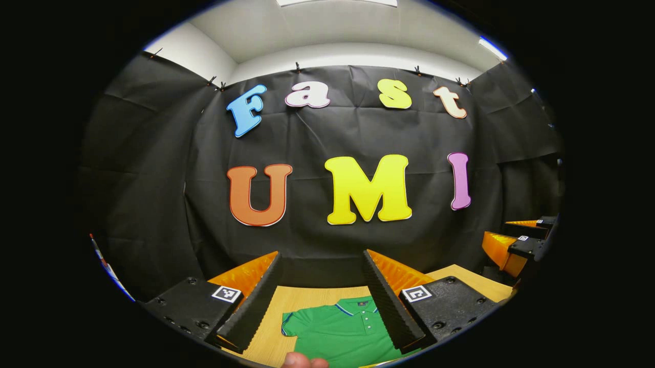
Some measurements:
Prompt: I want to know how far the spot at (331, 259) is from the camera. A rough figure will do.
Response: From the lens, the spot at (331, 259) is about 57 centimetres away.

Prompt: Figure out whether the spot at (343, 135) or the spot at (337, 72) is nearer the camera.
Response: Measured from the camera, the closer of the spot at (337, 72) and the spot at (343, 135) is the spot at (343, 135).

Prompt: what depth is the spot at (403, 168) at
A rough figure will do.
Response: The camera is separated from the spot at (403, 168) by 60 centimetres.

